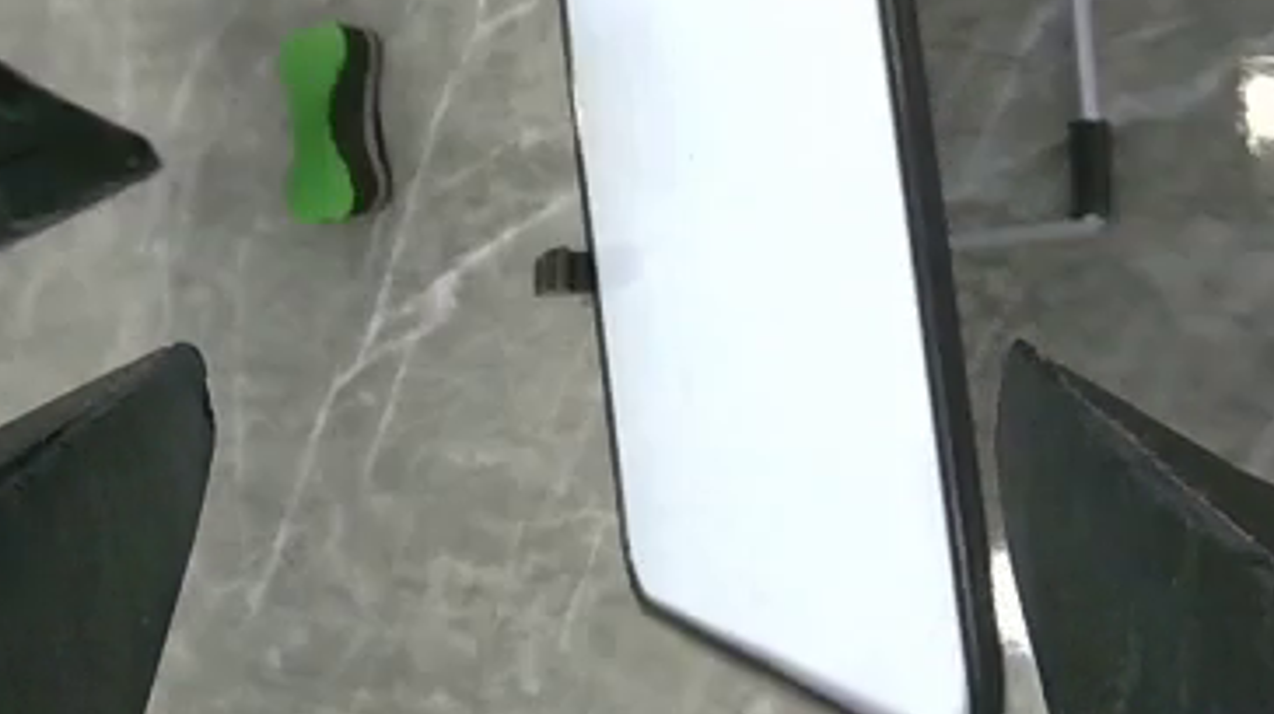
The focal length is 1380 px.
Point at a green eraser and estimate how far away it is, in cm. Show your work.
Pixel: (330, 64)
Edge pixels: (327, 26), (341, 218)
Apparent span = √((341 - 327)² + (218 - 26)²) = 193 px
Physical span ≈ 7.2 cm
Depth = focal length × physical span / apparent span = 1380 × 7.2 / 193 = 51.5 cm
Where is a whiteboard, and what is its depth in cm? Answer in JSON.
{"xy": [792, 432], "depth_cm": 29.1}
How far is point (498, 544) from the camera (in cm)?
48.4
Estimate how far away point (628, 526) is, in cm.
42.1
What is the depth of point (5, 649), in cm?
10.3
